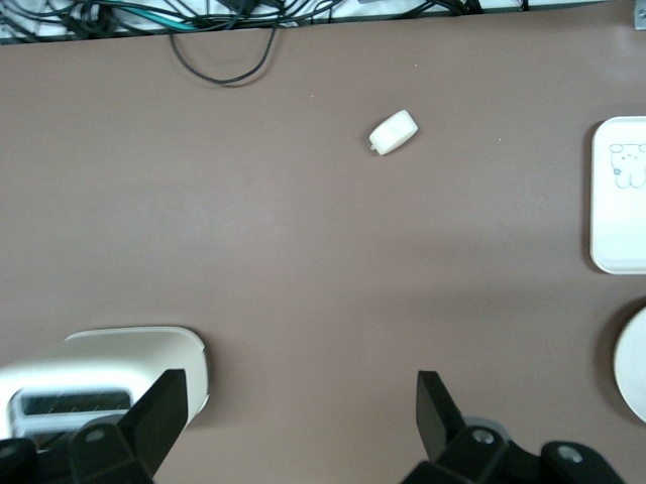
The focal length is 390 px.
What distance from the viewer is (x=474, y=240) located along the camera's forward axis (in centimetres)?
56.7

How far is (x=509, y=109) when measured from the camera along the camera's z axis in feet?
1.833

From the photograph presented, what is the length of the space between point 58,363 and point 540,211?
26.02 inches

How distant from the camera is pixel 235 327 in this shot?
58.2 cm

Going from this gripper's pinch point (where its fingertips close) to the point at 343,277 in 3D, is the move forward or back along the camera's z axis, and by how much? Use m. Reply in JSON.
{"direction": "forward", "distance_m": 0.410}

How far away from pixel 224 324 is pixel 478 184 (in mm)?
426

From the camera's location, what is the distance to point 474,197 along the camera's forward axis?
56.5 centimetres

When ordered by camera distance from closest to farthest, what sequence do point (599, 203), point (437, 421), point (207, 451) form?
point (437, 421), point (599, 203), point (207, 451)

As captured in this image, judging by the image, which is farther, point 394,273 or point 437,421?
point 394,273

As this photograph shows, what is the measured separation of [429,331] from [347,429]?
0.191m

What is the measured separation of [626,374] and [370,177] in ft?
1.523

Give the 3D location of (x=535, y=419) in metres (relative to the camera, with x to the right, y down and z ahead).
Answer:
(0.309, 0.257, 0.573)

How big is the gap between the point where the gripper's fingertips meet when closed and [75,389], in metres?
0.400

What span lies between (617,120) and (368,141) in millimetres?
352

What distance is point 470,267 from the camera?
22.37 inches

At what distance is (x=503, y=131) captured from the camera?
1.838ft

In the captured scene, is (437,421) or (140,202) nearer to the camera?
(437,421)

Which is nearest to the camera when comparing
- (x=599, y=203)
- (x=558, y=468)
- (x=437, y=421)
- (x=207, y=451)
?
(x=558, y=468)

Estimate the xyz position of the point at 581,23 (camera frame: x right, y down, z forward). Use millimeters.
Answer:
(363, -317, 551)

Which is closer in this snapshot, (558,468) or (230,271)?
(558,468)

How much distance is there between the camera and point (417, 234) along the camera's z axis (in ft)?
1.867

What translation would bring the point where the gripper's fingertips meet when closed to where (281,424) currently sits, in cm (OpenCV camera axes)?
(-5.7, 20.5, 42.1)

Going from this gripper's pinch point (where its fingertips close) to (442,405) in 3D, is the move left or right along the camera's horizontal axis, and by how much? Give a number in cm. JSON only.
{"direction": "right", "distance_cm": 4.7}

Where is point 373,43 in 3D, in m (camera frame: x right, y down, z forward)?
(0.069, -0.292, 0.561)

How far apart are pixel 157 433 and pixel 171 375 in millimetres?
22

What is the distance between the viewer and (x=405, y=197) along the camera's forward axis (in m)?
0.568

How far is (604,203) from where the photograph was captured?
0.555 m
